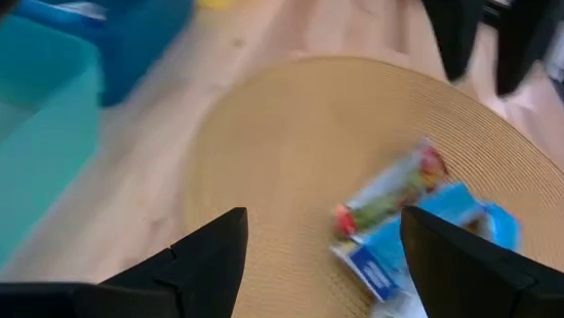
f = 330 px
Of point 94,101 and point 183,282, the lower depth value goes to point 183,282.
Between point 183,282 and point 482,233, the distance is 24.3 centimetres.
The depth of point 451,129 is 33.4 centimetres.
